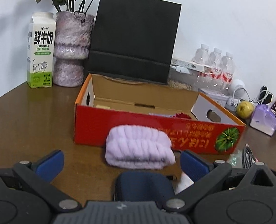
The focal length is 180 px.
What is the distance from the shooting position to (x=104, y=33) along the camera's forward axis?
0.507 m

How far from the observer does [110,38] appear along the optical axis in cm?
51.4

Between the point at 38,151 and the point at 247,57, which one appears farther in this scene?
the point at 247,57

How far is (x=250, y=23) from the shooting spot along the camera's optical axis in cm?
63.4

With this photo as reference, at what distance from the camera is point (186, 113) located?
1.775 feet

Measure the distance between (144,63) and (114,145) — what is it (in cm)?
37.2

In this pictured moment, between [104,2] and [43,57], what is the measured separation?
0.247 meters

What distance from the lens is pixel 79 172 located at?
23.0cm

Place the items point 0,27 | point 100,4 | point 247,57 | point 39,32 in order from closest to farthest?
point 39,32 < point 100,4 < point 0,27 < point 247,57

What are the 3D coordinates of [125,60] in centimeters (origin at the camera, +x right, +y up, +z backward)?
(-3.7, 15.7, -54.4)

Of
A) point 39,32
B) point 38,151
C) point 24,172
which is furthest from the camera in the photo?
point 39,32

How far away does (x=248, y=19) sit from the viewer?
62.6cm

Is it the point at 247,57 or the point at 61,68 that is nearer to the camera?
the point at 61,68

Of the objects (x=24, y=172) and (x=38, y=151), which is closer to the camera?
(x=24, y=172)

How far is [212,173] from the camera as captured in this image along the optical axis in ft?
0.280

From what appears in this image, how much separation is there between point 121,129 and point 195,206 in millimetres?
207

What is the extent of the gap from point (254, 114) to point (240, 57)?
29.4 centimetres

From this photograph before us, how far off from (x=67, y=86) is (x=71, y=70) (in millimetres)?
54

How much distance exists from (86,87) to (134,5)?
0.317 metres

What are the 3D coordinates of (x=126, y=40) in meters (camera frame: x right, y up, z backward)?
(-0.032, 0.216, -0.522)

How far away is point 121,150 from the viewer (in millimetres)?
239

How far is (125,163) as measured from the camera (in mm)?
248

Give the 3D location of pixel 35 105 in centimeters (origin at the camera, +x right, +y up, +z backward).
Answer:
(-24.4, 1.5, -38.6)
